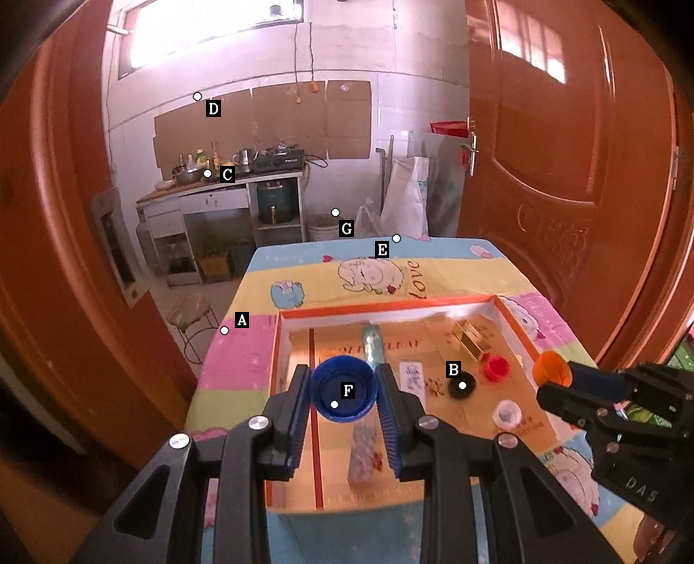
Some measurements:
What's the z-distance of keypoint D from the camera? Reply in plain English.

Looks like 134.1 cm.

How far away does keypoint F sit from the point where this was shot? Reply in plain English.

11.2 cm or so.

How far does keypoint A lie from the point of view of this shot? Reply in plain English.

It's about 33.5 cm away.

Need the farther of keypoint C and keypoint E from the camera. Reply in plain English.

Keypoint C.

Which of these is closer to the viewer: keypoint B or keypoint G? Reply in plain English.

It looks like keypoint B is nearer.

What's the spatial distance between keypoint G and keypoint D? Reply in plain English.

It comes to 155.0 cm.

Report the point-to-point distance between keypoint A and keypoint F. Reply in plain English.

approx 27.4 cm

